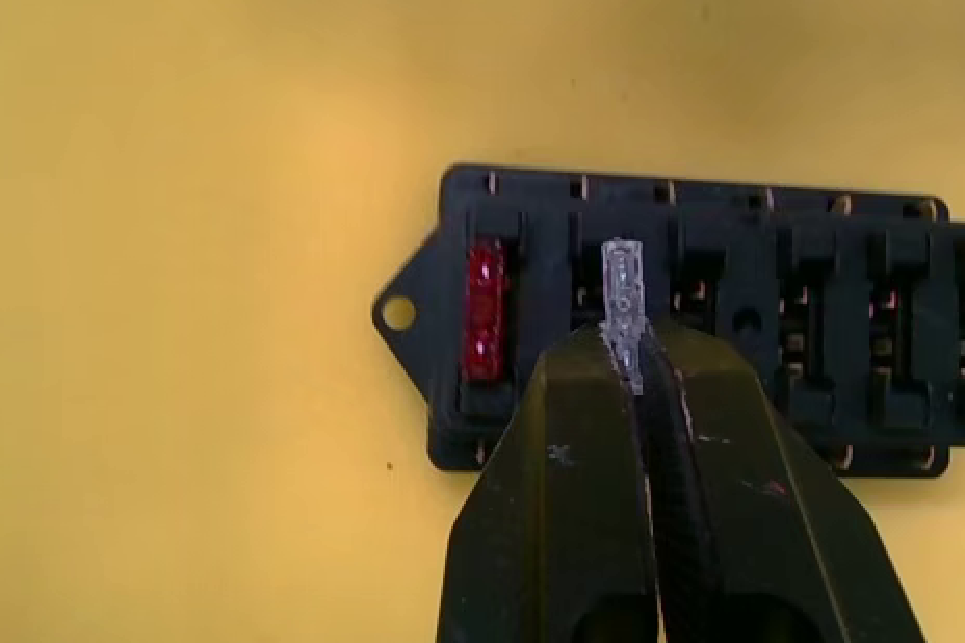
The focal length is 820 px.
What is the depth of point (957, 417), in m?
0.126
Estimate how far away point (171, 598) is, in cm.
12.3
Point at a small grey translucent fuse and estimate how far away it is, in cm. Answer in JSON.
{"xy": [620, 286], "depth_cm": 11.0}
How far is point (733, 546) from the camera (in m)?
0.060
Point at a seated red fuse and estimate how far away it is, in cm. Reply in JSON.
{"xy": [485, 311], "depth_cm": 11.5}
